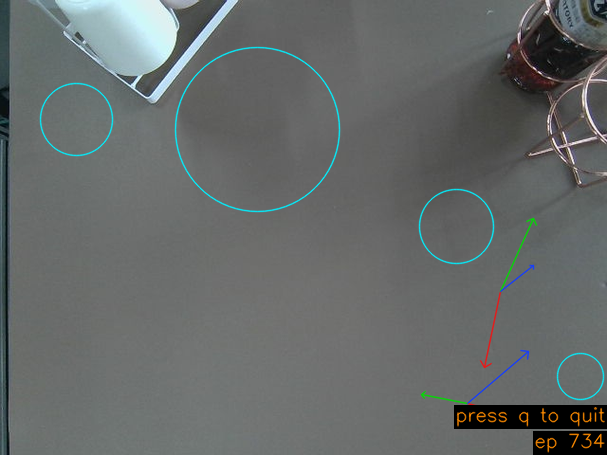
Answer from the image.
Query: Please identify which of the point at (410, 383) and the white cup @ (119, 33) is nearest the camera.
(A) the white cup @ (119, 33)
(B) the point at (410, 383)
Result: (A) the white cup @ (119, 33)
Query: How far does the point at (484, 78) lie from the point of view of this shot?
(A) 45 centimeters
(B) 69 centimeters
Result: (A) 45 centimeters
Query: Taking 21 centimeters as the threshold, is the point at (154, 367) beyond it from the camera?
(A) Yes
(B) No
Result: (A) Yes
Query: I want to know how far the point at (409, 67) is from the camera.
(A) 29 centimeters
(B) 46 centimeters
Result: (B) 46 centimeters
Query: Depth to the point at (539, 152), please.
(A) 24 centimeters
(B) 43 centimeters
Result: (B) 43 centimeters
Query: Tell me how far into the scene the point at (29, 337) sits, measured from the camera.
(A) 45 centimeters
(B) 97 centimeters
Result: (A) 45 centimeters
